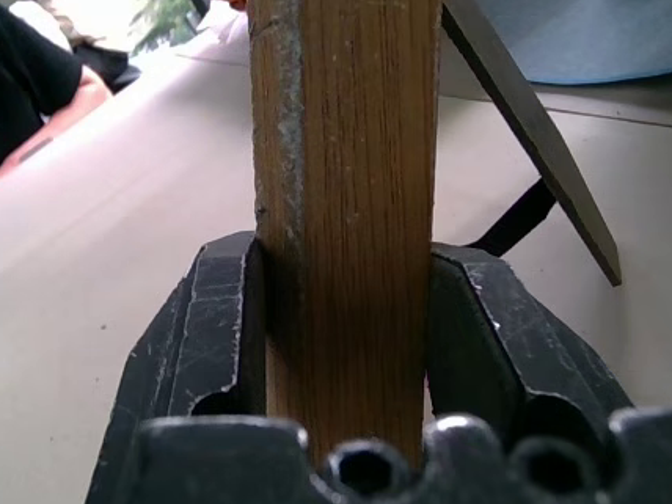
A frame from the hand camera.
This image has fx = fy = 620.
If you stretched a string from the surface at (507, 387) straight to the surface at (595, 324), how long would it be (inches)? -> 4.9 inches.
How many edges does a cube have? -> A cube has twelve edges.
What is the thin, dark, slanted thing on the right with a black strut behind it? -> It looks like a flat panel propped up by a fold-out leg, perhaps a picture frame or a stand.
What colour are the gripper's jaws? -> Black, with pale scratches
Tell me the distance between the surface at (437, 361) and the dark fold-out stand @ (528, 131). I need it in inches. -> 2.7 inches.
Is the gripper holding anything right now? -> Yes, it has an upright piece of wood between its two jaws.
